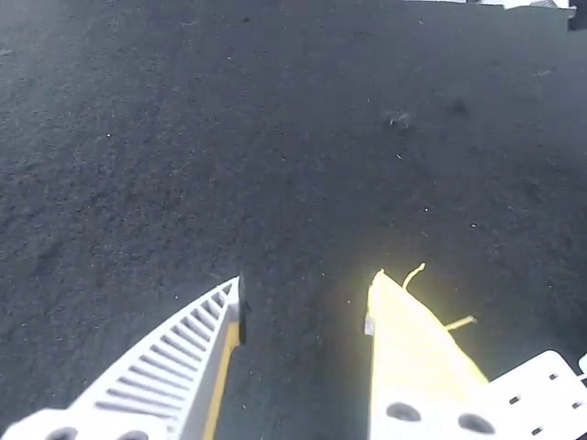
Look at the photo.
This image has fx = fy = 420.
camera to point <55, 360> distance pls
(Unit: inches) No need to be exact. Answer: It's roughly 7 in from the lens.
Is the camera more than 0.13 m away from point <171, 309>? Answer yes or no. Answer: Yes
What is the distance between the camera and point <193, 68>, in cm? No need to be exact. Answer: Roughly 29 cm from the viewpoint.
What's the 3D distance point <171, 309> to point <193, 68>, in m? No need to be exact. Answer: 0.18 m or so.
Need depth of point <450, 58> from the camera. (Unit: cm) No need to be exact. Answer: Roughly 31 cm.
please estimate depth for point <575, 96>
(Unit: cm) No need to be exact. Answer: Roughly 30 cm from the viewpoint.
